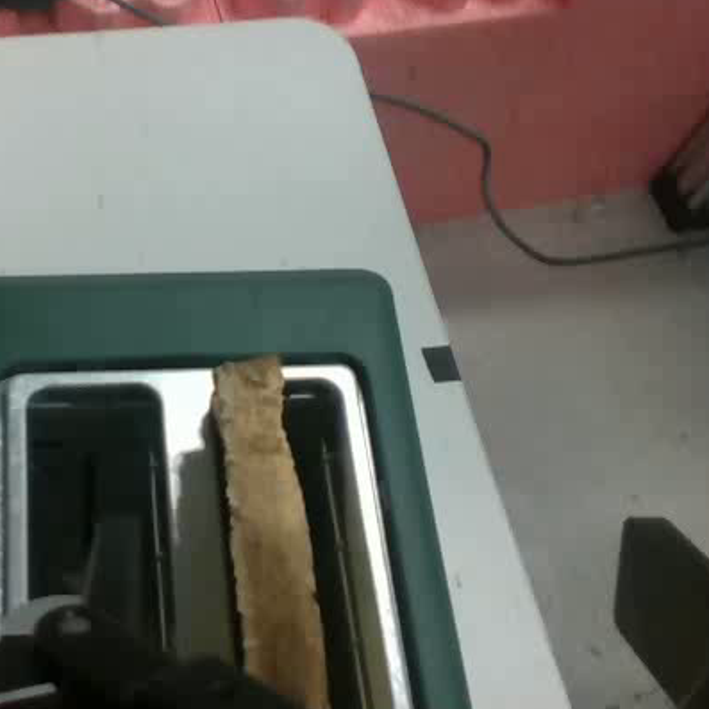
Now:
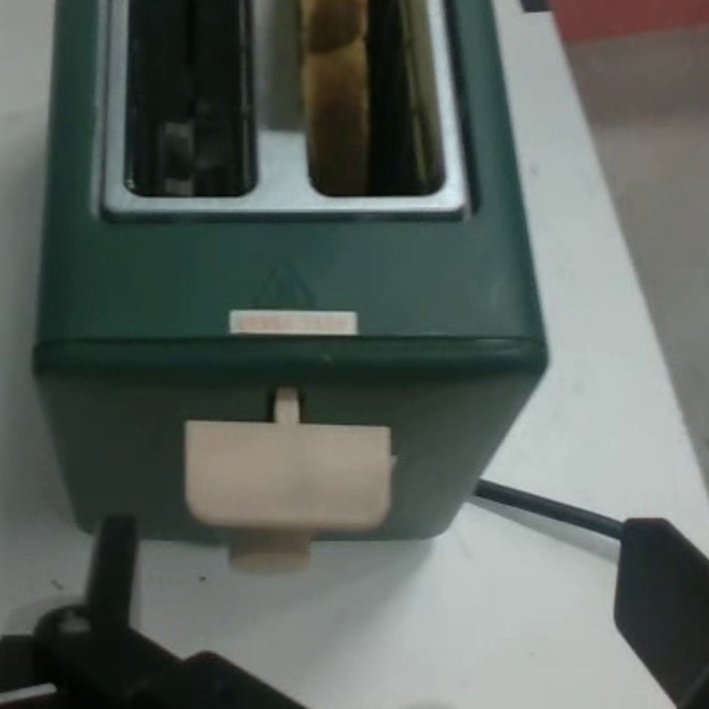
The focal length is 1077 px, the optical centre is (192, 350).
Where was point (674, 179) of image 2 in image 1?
[544, 364]
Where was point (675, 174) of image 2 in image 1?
[546, 358]
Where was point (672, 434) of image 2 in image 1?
out of view
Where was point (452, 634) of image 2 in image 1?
out of view
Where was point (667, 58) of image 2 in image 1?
[530, 237]
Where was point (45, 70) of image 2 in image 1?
out of view
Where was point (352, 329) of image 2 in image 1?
out of view
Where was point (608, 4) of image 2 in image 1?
[473, 188]
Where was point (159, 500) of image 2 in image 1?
out of view
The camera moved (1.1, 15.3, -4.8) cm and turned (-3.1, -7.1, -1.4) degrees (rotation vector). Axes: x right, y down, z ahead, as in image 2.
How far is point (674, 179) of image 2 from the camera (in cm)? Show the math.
Same point in image 1: (544, 364)
Lens distortion: small
Without the rotation = (544, 364) rotated by (3.1, 7.1, 1.4) degrees = (699, 316)
Disparity in y = 316 - 179 = 137 px
Pixels from centre = 316 - 350 = -34 px
Depth = (focal length * move down - pixels from centre * move ahead) / disparity = (1077 * 15.3 - (-34) * (-4.8)) / 137 = (16478.1 - 163.2) / 137 = 16314.9 / 137 = 119.1 cm
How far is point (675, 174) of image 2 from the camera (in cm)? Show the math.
Same point in image 1: (546, 358)
Lens distortion: small
Without the rotation = (546, 358) rotated by (3.1, 7.1, 1.4) degrees = (702, 309)
Disparity in y = 309 - 174 = 135 px
Pixels from centre = 309 - 350 = -41 px
Depth = (focal length * move down - pixels from centre * move ahead) / disparity = (1077 * 15.3 - (-41) * (-4.8)) / 135 = (16478.1 - 196.8) / 135 = 16281.3 / 135 = 120.6 cm
